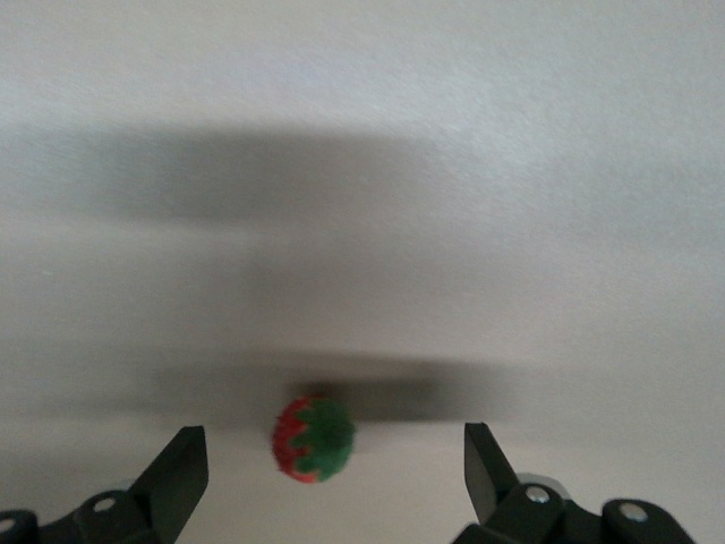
<question>What's the bumpy red strawberry's width?</question>
<answer>approx. 29 mm</answer>
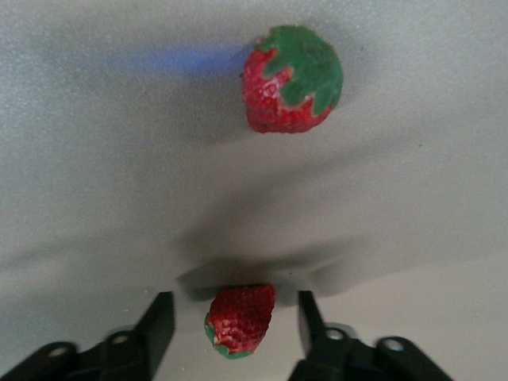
<question>What's the strawberry at (236, 321)'s width?</question>
<answer>approx. 29 mm</answer>
